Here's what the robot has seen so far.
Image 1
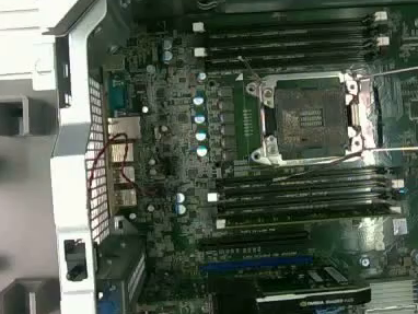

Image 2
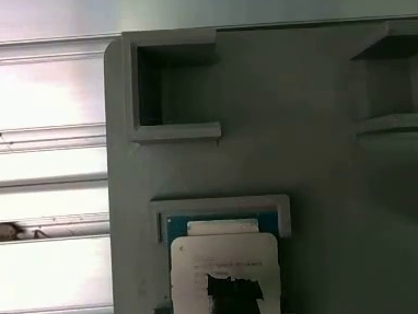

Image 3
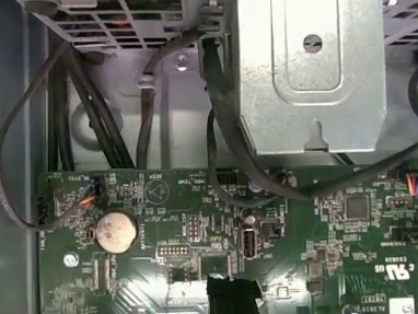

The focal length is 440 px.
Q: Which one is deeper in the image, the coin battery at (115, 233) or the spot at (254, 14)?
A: the coin battery at (115, 233)
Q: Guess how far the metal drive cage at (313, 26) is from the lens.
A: 0.140 metres
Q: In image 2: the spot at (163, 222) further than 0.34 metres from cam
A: no
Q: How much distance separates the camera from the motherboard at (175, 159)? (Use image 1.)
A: 0.357 metres
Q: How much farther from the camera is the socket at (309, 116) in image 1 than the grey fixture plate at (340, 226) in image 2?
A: 0.167 metres
